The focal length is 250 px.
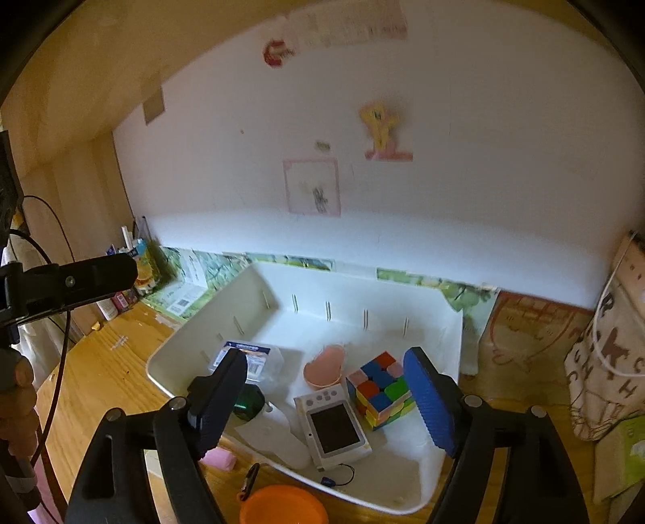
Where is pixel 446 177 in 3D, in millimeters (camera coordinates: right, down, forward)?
(117, -106, 206)

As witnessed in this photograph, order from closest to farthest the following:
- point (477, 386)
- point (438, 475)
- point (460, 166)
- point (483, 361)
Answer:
point (438, 475) < point (460, 166) < point (477, 386) < point (483, 361)

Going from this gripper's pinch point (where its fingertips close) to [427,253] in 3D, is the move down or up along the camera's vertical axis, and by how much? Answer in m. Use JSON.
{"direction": "up", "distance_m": 0.072}

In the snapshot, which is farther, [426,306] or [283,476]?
[426,306]

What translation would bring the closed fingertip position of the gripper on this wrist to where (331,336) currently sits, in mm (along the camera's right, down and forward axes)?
(7, 36, 221)

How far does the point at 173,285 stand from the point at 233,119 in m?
0.430

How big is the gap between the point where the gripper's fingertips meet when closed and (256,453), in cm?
10.4

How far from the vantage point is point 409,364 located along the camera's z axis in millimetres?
107

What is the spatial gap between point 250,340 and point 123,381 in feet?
0.830

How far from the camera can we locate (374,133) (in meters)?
0.210

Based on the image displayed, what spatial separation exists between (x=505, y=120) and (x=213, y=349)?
43.9 centimetres

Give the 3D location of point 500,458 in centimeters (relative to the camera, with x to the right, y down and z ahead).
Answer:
(18.4, 18.4, 16.5)

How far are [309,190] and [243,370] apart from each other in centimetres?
23.1

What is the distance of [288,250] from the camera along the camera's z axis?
1.130ft

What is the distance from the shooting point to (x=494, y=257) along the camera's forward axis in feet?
0.742

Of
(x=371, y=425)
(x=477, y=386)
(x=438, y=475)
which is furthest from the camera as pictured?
(x=477, y=386)

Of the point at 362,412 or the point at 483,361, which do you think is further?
the point at 483,361

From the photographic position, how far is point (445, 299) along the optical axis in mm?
275

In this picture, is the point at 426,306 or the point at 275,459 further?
the point at 426,306

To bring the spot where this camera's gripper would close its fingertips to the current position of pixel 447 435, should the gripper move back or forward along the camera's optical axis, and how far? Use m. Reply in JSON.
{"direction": "back", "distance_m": 0.066}

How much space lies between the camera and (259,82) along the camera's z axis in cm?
21.4

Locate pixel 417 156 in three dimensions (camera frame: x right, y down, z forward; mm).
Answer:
(89, -125, 207)

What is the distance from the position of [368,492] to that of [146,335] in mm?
457

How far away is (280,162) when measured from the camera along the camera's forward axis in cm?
27.0

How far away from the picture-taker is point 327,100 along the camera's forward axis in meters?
0.205

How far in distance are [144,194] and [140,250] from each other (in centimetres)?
12.9

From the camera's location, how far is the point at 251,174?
0.970ft
